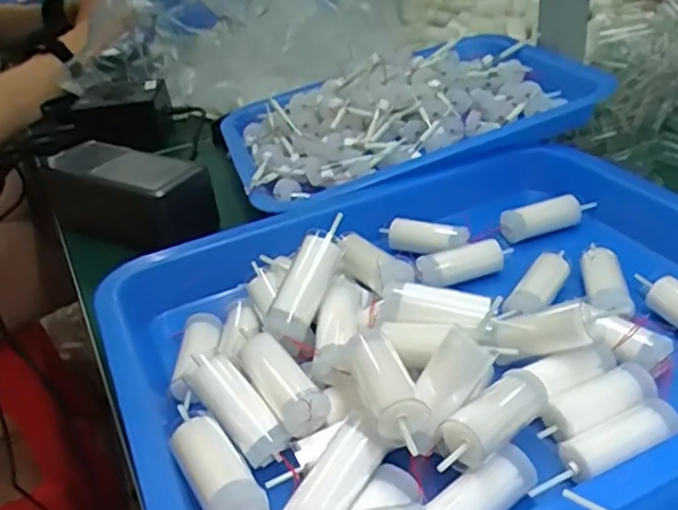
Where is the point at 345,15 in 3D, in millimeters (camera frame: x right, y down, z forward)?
(7, -260, 715)

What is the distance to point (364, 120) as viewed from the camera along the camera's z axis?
54.1cm

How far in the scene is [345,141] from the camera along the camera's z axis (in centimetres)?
49.7

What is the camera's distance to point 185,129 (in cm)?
67.8

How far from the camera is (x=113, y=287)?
0.369 m

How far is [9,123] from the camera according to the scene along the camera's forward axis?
26.45 inches

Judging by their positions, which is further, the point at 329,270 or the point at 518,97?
the point at 518,97

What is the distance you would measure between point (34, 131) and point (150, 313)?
416 millimetres

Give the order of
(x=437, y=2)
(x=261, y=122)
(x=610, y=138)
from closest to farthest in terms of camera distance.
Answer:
(x=610, y=138), (x=261, y=122), (x=437, y=2)

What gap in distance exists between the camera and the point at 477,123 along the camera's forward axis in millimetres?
520

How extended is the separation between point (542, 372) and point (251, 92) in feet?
1.564

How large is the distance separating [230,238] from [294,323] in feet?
0.391

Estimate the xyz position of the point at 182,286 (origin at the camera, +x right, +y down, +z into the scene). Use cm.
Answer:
(-9.4, 1.9, 39.4)

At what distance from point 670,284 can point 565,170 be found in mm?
124

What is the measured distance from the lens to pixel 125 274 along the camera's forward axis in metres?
0.376

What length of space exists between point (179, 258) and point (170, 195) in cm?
6.8

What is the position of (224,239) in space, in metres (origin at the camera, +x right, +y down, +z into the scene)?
(-0.070, -0.009, 0.405)

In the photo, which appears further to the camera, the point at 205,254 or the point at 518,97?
the point at 518,97

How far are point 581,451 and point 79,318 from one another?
46.34 inches

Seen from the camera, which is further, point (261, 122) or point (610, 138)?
point (261, 122)

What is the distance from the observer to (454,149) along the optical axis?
1.509 feet

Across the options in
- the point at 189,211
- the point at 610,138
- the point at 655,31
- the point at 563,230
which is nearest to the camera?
the point at 563,230

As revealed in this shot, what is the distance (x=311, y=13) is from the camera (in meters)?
0.655
